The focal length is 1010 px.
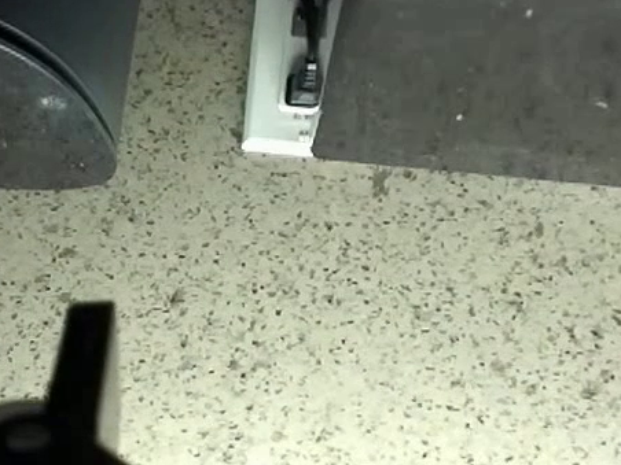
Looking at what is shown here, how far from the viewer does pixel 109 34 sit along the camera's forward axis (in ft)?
1.316

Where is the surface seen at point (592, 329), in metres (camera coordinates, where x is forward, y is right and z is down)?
(0.570, 0.153, 0.054)

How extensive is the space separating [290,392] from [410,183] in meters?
0.135

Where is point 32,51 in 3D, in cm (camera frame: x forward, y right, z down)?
(33.1, -9.4, -6.1)

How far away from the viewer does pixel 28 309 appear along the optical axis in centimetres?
55.5

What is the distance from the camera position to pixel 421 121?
0.413 m

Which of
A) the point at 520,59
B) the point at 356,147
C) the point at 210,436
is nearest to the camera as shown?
the point at 520,59

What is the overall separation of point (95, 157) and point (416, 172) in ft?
0.682

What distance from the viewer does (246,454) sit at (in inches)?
21.80

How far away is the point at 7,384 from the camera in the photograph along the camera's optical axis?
550mm

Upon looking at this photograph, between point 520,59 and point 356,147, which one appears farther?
point 356,147

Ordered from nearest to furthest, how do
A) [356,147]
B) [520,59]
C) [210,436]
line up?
[520,59] → [356,147] → [210,436]

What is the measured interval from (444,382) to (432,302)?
0.044 m

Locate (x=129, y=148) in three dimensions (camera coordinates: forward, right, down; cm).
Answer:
(56.8, -10.4, -4.8)

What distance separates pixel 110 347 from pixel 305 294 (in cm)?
42.7

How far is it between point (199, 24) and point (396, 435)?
25.8 cm

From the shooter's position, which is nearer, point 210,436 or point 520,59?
point 520,59

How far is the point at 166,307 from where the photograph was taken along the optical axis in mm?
560

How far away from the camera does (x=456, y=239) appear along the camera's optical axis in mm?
571

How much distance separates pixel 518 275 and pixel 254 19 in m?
0.207

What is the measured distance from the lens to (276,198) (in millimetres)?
569

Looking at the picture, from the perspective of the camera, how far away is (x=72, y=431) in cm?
11.6
